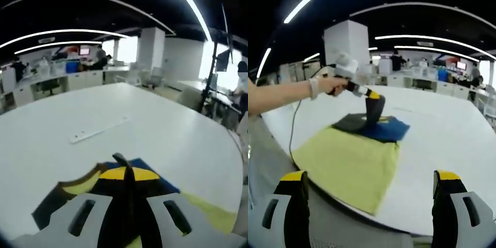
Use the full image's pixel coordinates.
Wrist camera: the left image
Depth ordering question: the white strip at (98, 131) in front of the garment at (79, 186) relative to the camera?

no

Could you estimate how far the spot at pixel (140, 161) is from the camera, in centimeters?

29

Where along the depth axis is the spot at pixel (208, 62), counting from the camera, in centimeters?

277

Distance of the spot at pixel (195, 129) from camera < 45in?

yes

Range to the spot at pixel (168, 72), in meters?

4.27

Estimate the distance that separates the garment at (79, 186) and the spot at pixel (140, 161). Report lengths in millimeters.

176

